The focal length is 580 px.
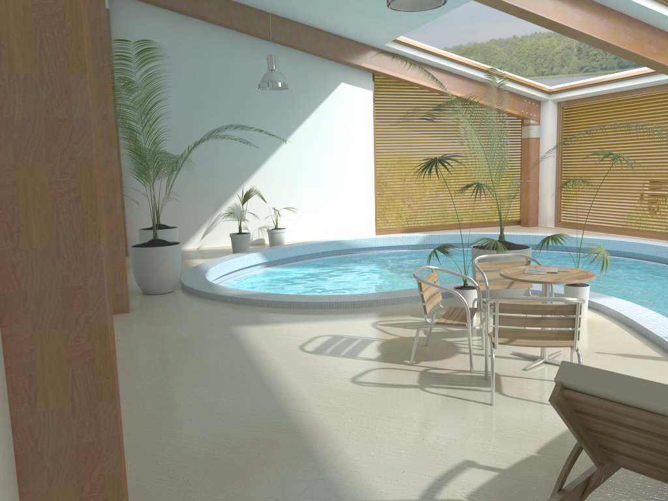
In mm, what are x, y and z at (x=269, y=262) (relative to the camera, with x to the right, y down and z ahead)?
(-1248, 232, 11123)

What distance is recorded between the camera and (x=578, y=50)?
712 inches

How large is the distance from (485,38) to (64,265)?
770 inches

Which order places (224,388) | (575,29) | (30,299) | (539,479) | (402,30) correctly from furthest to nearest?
(402,30) > (575,29) > (224,388) > (539,479) > (30,299)

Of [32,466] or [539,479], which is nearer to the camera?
[32,466]

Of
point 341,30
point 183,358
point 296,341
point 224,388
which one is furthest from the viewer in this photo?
point 341,30

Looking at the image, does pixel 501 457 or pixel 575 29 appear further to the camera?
pixel 575 29

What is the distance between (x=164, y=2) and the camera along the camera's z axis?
10972 mm

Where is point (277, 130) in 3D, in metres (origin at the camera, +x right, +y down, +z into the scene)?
(-1.20, -2.56, 12.32)

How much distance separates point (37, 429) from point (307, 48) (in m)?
11.3

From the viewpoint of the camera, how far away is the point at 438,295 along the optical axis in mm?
4937

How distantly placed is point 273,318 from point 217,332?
714 millimetres

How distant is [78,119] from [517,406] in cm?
318

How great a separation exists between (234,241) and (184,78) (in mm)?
3430

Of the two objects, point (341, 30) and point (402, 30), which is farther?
point (341, 30)

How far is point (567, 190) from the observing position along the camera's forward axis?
1408 centimetres

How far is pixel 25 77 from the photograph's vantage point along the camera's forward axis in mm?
1651

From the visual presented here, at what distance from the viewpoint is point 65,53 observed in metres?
1.68

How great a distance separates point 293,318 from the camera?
6.18m

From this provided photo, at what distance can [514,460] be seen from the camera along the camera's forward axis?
309cm

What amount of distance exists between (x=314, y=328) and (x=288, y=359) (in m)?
0.95

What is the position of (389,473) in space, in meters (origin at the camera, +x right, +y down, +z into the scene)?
(0.29, 1.16, 2.99)

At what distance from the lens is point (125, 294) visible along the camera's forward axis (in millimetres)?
6617
